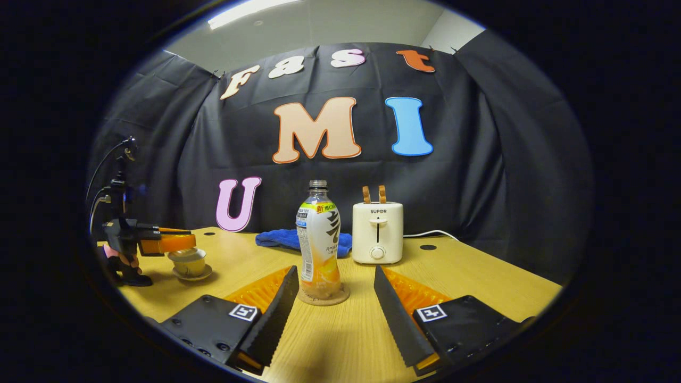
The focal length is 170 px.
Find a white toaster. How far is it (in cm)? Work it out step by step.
Pixel: (376, 217)
Edge pixels: (352, 232), (403, 232)
Size in pixels = 403 - 352 = 51 px
Actual size ≈ 11.8 cm
Distance = focal length × actual size / size in pixels = 170 × 11.8 / 51 = 39.3 cm
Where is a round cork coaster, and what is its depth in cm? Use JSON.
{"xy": [339, 297], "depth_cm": 22.9}
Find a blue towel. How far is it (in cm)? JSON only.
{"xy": [282, 237], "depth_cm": 47.9}
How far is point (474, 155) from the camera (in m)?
0.50
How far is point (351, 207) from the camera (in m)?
0.63
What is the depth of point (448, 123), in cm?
52.0
